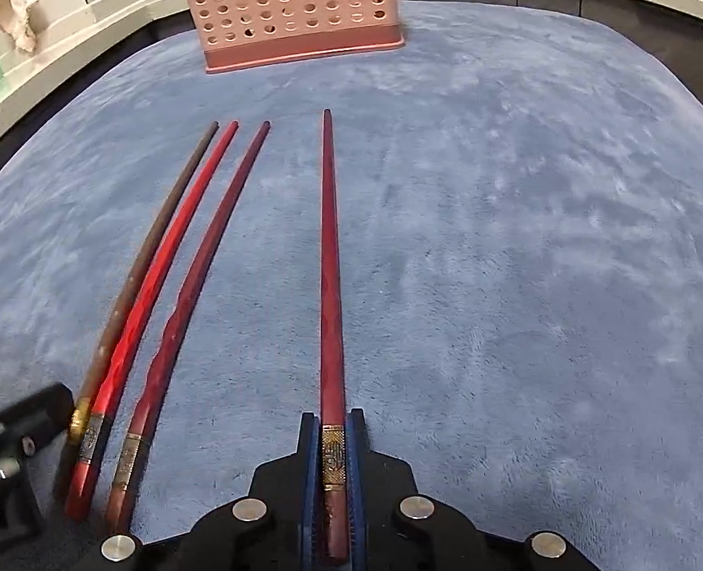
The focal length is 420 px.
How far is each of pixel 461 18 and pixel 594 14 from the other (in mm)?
404

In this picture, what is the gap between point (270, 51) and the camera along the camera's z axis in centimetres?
33.4

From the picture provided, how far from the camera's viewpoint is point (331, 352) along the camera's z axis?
13.9 centimetres

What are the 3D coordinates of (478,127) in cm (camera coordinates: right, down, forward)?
(7.3, -9.2, 22.6)

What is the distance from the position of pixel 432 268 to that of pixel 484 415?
0.061m

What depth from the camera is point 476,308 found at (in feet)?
0.481

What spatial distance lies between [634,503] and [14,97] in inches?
26.63

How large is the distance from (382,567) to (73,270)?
20.7cm

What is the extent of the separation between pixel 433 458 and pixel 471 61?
30.2 cm

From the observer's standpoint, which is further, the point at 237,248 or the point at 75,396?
the point at 237,248

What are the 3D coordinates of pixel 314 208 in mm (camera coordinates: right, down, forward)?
(-16, -35, 192)

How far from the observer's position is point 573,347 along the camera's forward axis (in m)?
0.131

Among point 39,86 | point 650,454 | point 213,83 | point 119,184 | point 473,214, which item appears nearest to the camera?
point 650,454

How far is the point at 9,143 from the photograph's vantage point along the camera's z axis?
1.301 ft

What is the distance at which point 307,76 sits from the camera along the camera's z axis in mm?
303

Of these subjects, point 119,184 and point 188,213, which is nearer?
point 188,213

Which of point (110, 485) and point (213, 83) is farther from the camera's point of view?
point (213, 83)

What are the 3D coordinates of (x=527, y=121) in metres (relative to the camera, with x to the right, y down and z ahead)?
(0.106, -0.100, 0.227)

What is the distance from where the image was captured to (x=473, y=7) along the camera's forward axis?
1.433 ft

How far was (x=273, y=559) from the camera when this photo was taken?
0.204ft

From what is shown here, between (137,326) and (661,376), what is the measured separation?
0.200m

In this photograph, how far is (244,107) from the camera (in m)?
0.278

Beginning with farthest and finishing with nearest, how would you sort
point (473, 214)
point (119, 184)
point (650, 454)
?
point (119, 184) > point (473, 214) > point (650, 454)
